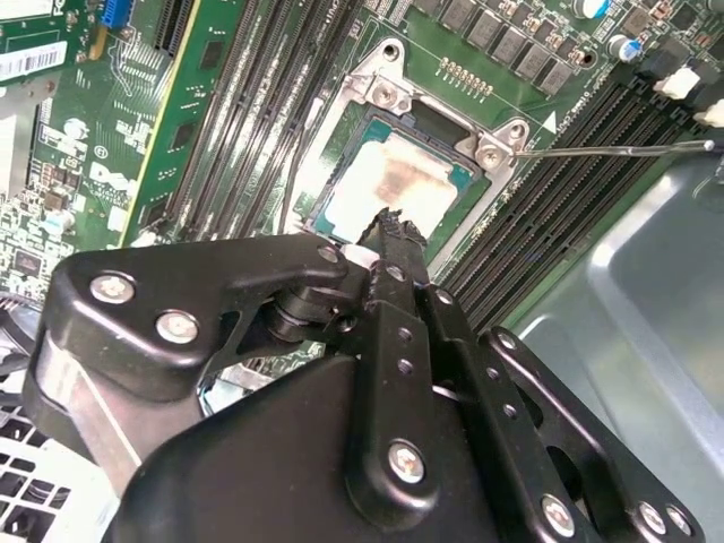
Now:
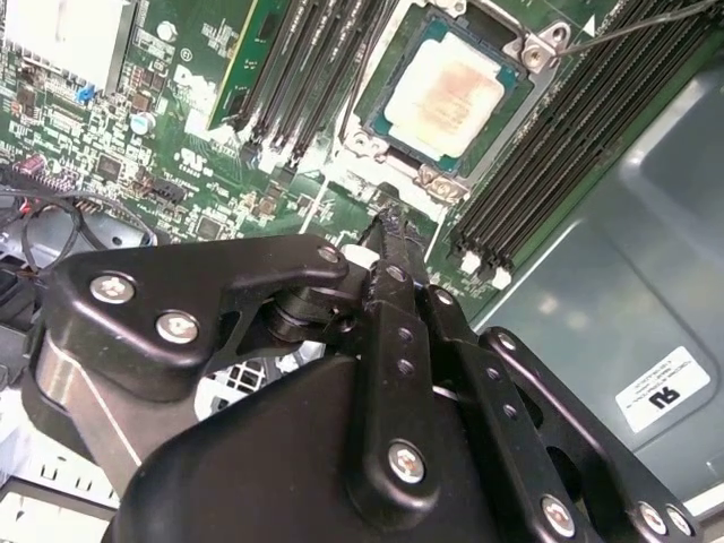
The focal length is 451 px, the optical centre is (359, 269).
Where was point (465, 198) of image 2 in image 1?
hidden
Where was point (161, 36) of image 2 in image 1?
[70, 133]
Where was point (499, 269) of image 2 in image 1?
hidden
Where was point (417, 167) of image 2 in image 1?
hidden
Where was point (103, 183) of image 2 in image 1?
[23, 279]
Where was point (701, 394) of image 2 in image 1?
out of view
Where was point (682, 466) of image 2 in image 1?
out of view
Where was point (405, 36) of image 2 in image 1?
[344, 135]
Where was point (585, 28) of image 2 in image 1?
[545, 125]
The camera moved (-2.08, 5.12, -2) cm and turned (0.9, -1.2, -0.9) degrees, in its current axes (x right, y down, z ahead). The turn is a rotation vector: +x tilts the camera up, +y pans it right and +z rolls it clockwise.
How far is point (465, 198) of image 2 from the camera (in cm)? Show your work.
Same point in image 1: hidden, so can't triangulate
Estimated depth ~ 22.7 cm
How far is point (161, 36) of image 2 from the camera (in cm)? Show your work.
Same point in image 1: (70, 133)
Lens distortion: small
Corrected for the turn = (70, 133) rotated by (-0.9, 1.2, 0.9) degrees = (87, 138)
Parallax in y = 138 - 36 = 102 px
Pixels from centre = 138 - 269 = -131 px
Depth = (focal length * move down - pixels from centre * move ahead) / parallax = (451 * 5.12 - (-131) * (-2)) / 102 = (2309.12 - 262) / 102 = 2047.12 / 102 = 20.1 cm
